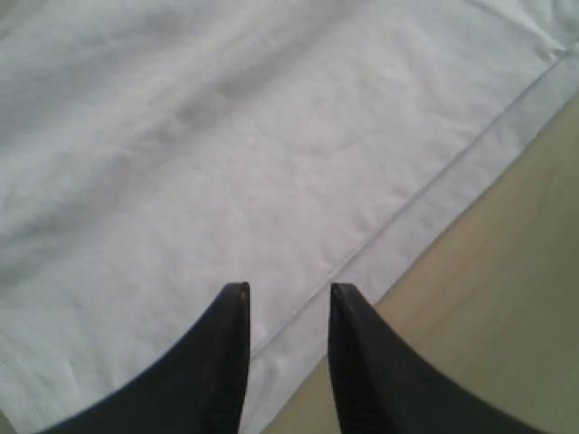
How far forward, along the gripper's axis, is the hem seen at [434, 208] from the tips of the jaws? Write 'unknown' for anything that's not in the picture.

8.4 centimetres

